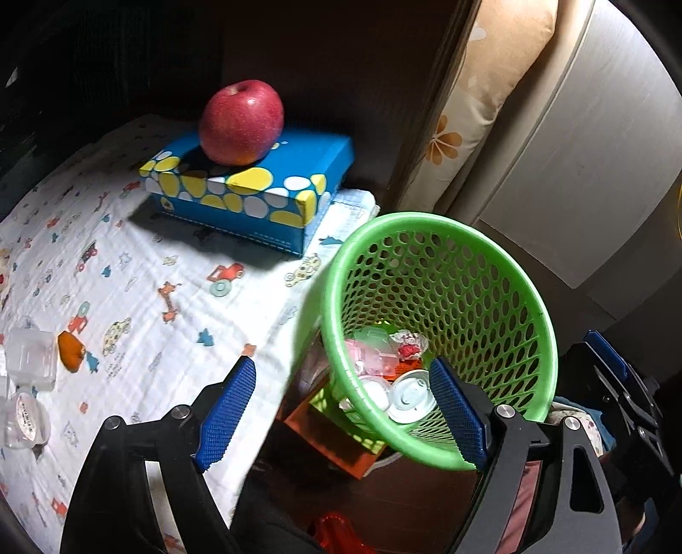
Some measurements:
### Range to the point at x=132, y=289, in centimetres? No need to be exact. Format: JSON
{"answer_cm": 23}

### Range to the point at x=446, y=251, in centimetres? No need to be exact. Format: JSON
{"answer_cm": 32}

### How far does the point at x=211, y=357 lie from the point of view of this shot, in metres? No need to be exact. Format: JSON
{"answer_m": 0.21}

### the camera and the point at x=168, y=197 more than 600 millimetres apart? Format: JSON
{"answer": false}

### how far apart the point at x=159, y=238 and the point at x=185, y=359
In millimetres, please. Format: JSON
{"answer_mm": 169}

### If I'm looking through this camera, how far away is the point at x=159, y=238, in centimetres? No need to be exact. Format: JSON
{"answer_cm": 27}

